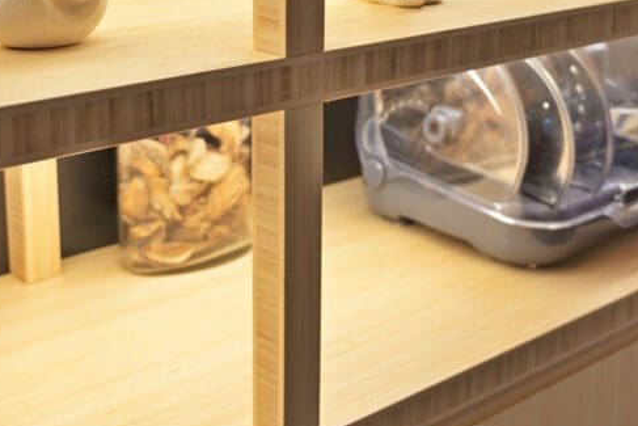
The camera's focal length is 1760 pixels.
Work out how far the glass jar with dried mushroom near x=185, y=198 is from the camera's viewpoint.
1.69 m

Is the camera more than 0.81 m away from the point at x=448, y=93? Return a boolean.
true

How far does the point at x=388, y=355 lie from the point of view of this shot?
1.56 m

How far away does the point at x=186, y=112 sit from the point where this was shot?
1.31 m

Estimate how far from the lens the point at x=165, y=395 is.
1.49 m

